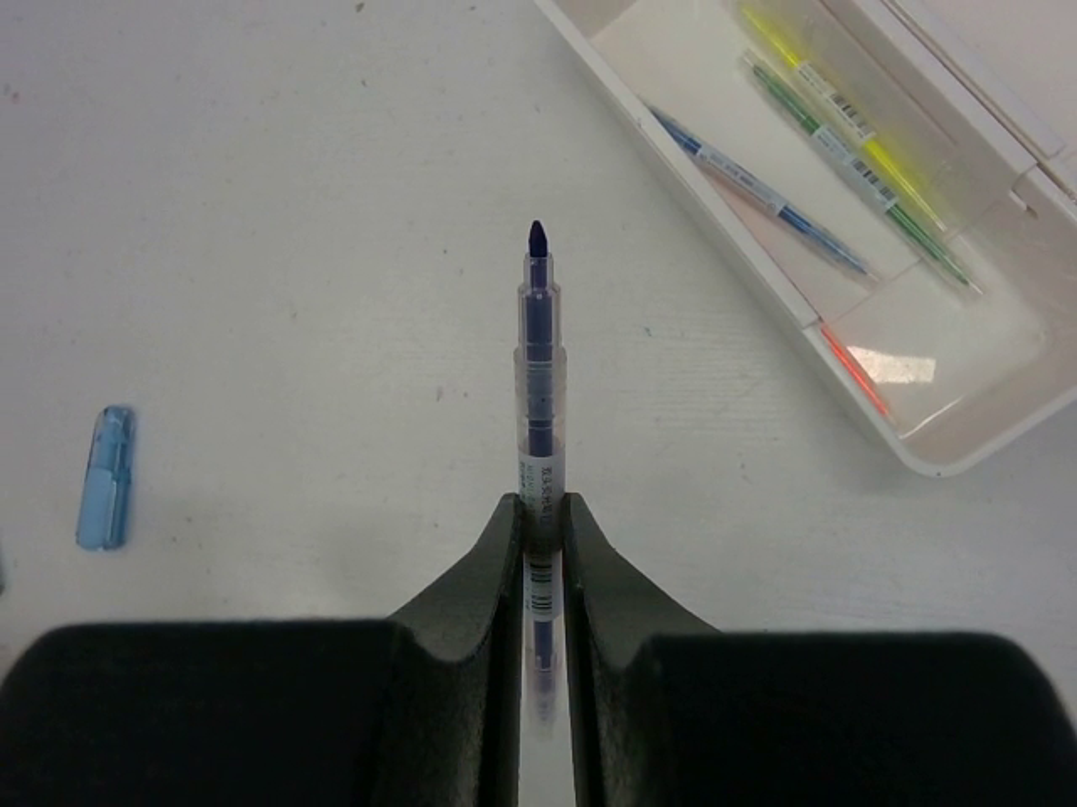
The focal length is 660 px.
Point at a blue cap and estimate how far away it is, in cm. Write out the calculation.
Pixel: (103, 513)
Edges: (98, 549), (113, 406)
Apparent size = sqrt((113 - 98)^2 + (549 - 406)^2) = 144 px
Real size: about 8.4 cm
Distance = focal length * real size / apparent size = 660 * 8.4 / 144 = 38.5 cm
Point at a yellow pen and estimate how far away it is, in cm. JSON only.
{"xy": [847, 116], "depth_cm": 29.2}
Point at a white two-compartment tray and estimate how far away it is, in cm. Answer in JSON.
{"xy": [944, 370], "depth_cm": 28.4}
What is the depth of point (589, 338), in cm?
32.7
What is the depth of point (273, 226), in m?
0.38
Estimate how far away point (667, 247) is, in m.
0.32
